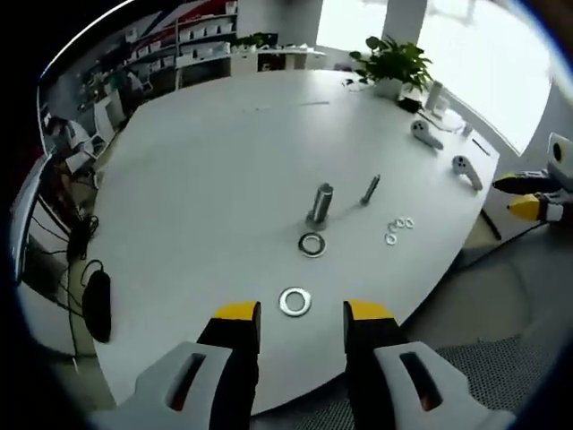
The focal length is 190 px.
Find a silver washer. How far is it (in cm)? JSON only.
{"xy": [295, 301], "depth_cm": 20.4}
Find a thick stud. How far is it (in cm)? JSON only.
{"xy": [320, 202], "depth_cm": 22.6}
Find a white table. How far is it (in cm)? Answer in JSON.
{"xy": [224, 152], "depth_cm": 34.8}
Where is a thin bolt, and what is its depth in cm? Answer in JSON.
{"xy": [370, 190], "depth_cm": 27.2}
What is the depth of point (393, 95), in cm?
74.1
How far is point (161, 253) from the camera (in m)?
0.214
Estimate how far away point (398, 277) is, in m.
0.230
